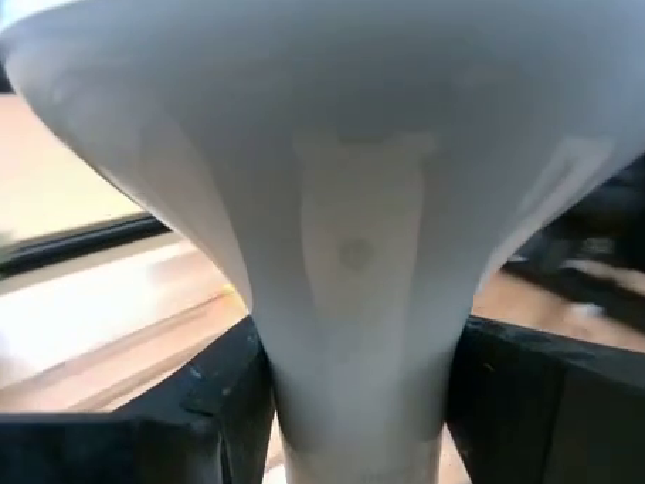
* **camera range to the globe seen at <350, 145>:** 5 cm
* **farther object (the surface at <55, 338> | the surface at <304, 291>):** The surface at <55, 338>
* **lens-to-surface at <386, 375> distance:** 7 cm
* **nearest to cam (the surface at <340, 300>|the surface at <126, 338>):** The surface at <340, 300>
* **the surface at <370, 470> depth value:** 8 cm
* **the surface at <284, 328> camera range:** 7 cm
